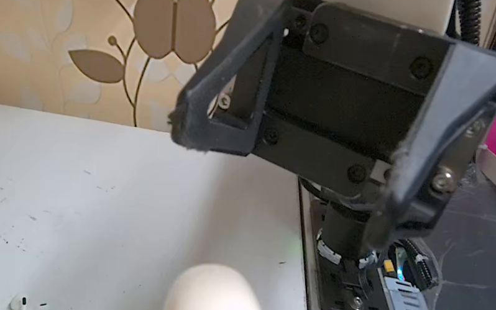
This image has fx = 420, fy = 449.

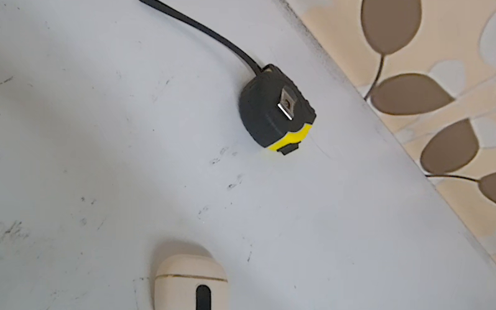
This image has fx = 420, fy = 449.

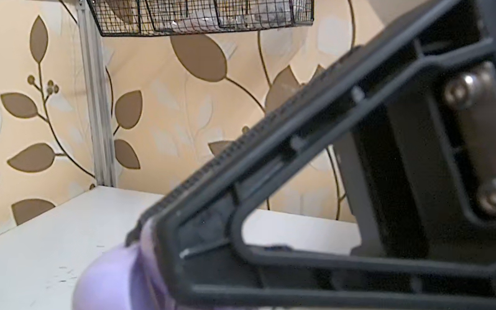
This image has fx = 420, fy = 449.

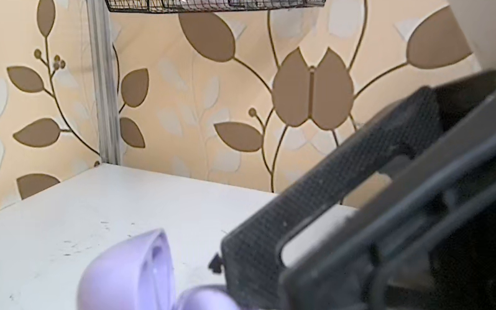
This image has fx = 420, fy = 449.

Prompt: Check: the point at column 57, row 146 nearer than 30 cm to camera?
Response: No

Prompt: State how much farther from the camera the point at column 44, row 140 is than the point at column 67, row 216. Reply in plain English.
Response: Something like 12 cm.

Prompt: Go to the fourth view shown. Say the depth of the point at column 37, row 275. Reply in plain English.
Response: It's roughly 51 cm from the lens.

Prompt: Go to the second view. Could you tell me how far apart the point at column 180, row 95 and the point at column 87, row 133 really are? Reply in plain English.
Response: That's roughly 9 cm.

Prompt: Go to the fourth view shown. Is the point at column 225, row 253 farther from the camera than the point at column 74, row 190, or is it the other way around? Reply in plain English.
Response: Farther: the point at column 74, row 190

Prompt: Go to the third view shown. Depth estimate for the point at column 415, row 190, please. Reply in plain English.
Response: About 10 cm.

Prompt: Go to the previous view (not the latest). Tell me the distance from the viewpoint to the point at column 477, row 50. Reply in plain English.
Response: It's roughly 10 cm from the lens.

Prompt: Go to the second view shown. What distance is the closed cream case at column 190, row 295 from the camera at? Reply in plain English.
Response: Estimated at 26 cm.

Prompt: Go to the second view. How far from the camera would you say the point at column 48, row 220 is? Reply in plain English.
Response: 24 cm or so.

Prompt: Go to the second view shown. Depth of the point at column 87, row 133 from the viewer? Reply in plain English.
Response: Approximately 27 cm.

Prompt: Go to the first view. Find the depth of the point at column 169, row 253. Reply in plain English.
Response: The depth is 47 cm.

